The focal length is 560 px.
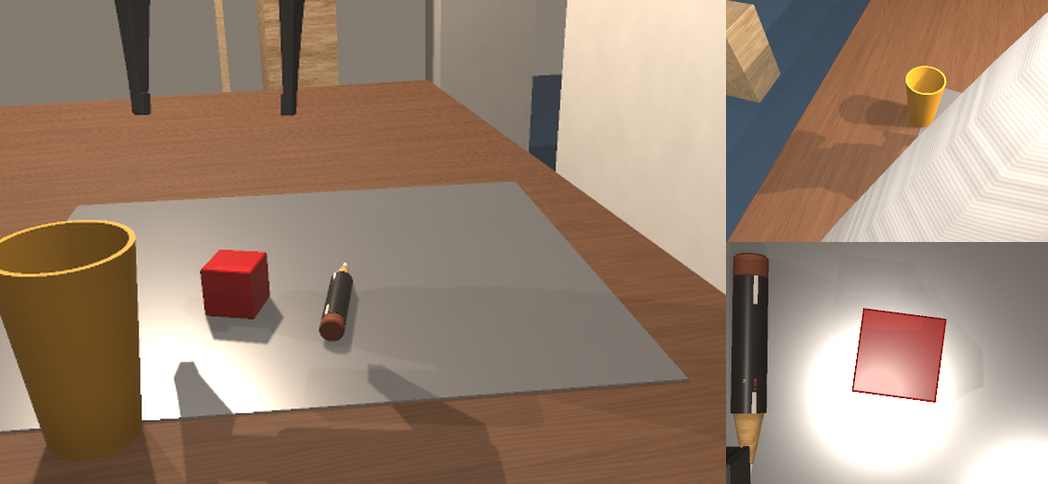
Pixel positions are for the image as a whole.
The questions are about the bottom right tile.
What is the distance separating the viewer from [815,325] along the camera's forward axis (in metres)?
0.273

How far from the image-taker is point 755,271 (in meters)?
0.261

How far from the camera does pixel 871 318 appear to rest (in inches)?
9.29

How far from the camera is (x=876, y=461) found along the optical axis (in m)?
0.267

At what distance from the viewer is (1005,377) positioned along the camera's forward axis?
0.266m

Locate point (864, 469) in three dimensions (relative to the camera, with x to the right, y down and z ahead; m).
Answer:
(-0.011, 0.051, 0.267)

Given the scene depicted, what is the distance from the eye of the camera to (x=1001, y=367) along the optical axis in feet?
0.875

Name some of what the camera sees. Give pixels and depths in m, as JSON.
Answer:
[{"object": "marker", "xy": [749, 347], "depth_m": 0.258}, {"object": "cube", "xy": [899, 355], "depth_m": 0.234}]

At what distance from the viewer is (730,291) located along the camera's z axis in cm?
27.7

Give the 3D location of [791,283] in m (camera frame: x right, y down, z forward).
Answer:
(-0.047, -0.039, 0.275)

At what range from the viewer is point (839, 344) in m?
0.272
